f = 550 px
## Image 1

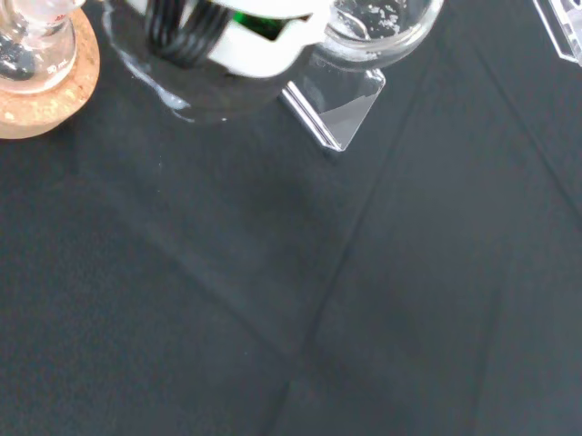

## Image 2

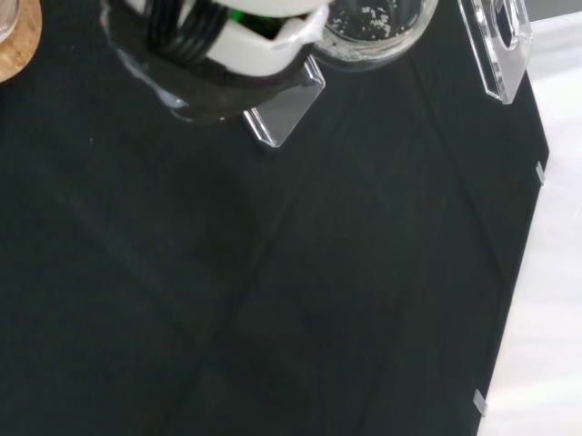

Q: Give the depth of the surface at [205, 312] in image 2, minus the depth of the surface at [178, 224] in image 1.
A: 5.3 cm
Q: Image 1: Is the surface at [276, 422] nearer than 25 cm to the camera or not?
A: no
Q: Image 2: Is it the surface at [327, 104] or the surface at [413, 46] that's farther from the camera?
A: the surface at [413, 46]
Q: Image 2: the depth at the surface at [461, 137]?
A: roughly 71.5 cm
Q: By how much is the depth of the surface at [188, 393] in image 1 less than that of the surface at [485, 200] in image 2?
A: 44.8 cm
